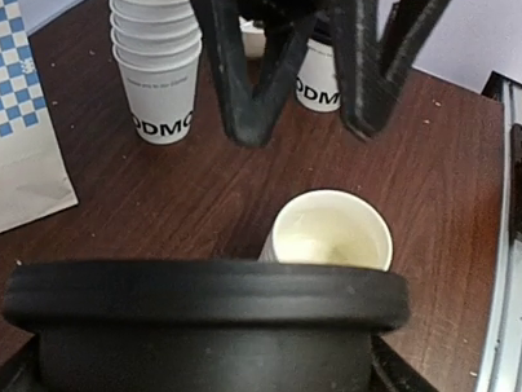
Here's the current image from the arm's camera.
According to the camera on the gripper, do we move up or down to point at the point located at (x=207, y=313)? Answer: up
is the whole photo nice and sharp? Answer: no, it's a bit soft and grainy, and the dark gripper parts up close are blurry.
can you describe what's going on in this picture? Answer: a gripper is reaching over a dark wood table with a single open white cup in front of it. behind that there's a stack of white paper cups and another cup with black lettering. a bag or paper with a blue and white checkered pattern sits off to the left.
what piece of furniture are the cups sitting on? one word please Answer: table
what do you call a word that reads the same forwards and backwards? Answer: it's called a palindrome, like 'level'.
